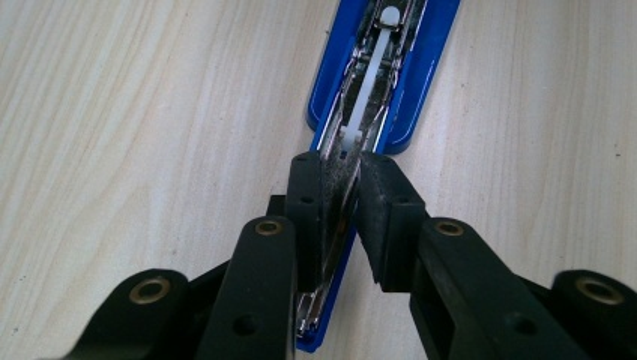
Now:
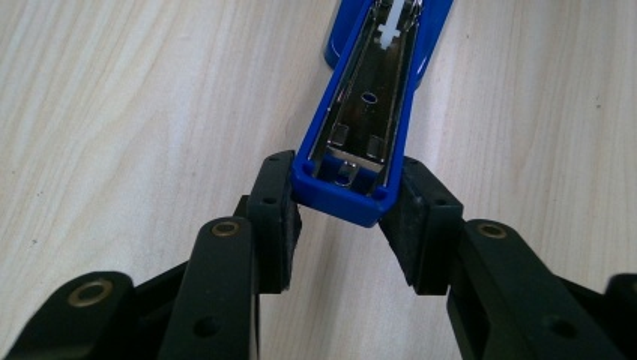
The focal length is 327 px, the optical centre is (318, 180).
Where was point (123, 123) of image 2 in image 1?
[105, 201]
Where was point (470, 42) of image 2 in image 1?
[466, 92]
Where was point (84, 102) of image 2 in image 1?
[68, 181]
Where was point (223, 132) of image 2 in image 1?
[203, 206]
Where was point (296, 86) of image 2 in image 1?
[279, 152]
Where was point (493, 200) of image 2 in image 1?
hidden
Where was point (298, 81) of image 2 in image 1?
[280, 147]
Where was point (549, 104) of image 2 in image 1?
[558, 155]
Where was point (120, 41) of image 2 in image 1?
[104, 115]
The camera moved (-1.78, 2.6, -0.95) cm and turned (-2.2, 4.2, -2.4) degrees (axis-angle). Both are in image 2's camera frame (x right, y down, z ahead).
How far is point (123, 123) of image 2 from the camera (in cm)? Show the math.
In image 1: (105, 201)
Lens distortion: small
Without the rotation = (105, 201) rotated by (2.2, -4.2, 2.4) degrees = (69, 179)
Disparity in y = 179 − 123 = 56 px
Pixels from centre = 179 − 180 = -1 px
Depth = (focal length × move down − pixels from centre × move ahead) / disparity = (327 × 2.6 − (-1) × (-0.95)) / 56 = (850.2 − 0.95) / 56 = 849.25 / 56 = 15.2 cm
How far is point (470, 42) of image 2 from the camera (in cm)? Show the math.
In image 1: (466, 92)
Lens distortion: small
Without the rotation = (466, 92) rotated by (2.2, -4.2, 2.4) degrees = (443, 87)
Disparity in y = 87 − 42 = 45 px
Pixels from centre = 87 − 180 = -93 px
Depth = (focal length × move down − pixels from centre × move ahead) / disparity = (327 × 2.6 − (-93) × (-0.95)) / 45 = (850.2 − 88.35) / 45 = 761.85 / 45 = 16.9 cm
